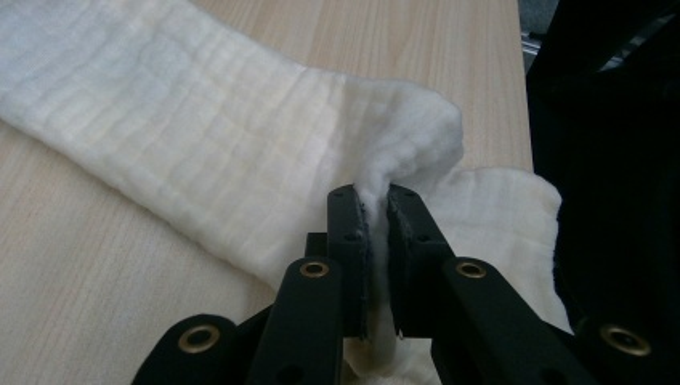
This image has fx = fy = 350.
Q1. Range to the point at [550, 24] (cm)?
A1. 35.6

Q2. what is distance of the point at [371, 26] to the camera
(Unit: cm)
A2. 17.1

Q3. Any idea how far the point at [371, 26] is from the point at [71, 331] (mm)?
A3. 170

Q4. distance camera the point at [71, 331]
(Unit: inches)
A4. 4.0

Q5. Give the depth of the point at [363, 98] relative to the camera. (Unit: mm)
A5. 123

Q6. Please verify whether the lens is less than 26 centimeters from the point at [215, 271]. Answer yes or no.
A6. Yes.

